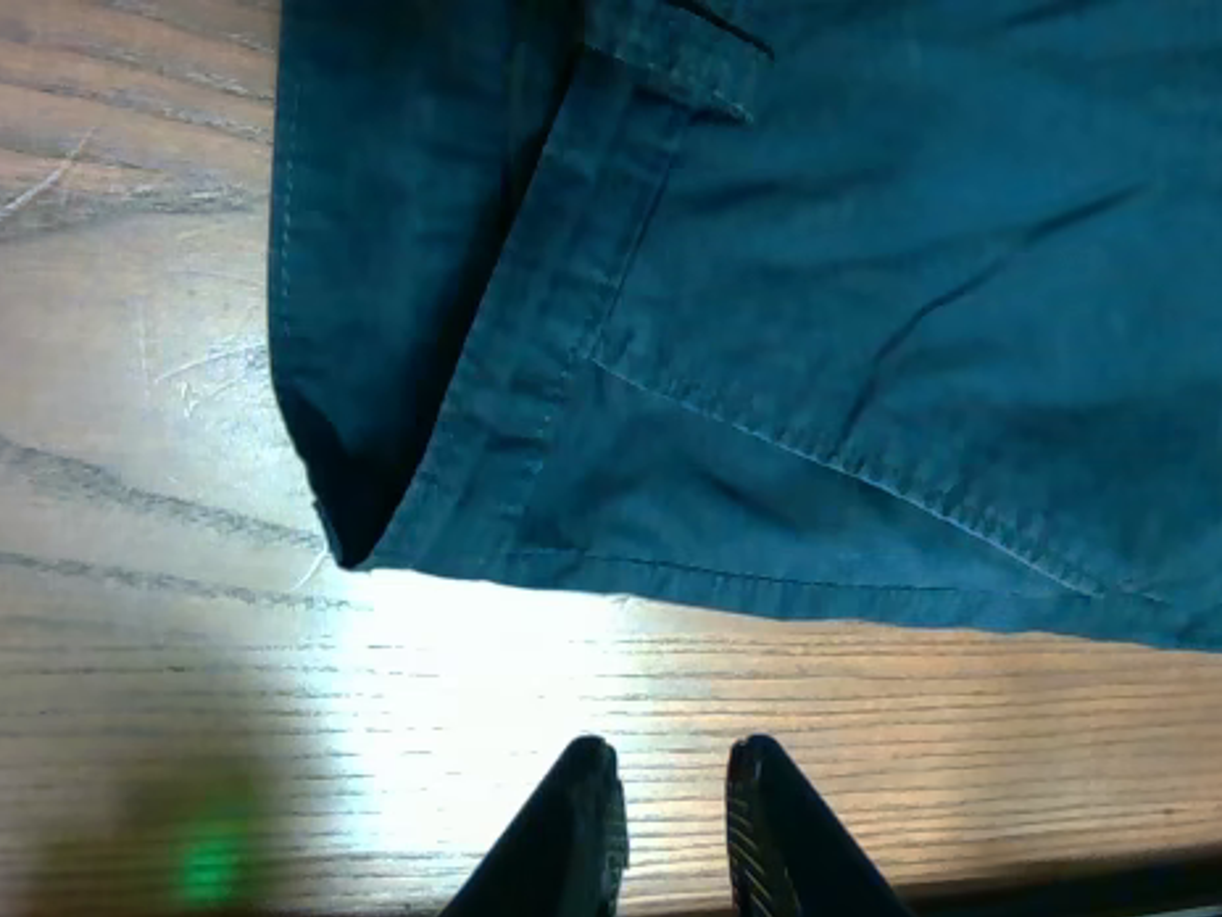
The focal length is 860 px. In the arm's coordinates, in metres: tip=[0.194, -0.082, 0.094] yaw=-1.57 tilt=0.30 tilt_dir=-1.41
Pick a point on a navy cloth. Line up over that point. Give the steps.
Navy cloth: pixel (959, 312)
Spot straight below the gripper: (543, 476)
Error right in the image ≈ 0.096 m
Error up in the image ≈ 0.027 m
Image right, in the arm's axes = (cos(yaw), sin(yaw)) = (cos(-1.57), sin(-1.57)) = (0.001, -1.000)
Image up, in the arm's axes = (-sin(yaw), cos(yaw)) = (1.000, 0.001)
Move = error right · image right + error up · image up = 0.096 · (0.001, -1.000) + 0.027 · (1.000, 0.001) = (0.027, -0.096) m
Goal = tip + move = (0.194, -0.082) + (0.027, -0.096) = (0.221, -0.178) m
Length of the move = √(0.027² + (-0.096)²) = 0.100 m
Already lined up (within 0.02 m)? 0.100 ≥ 0.02, so no
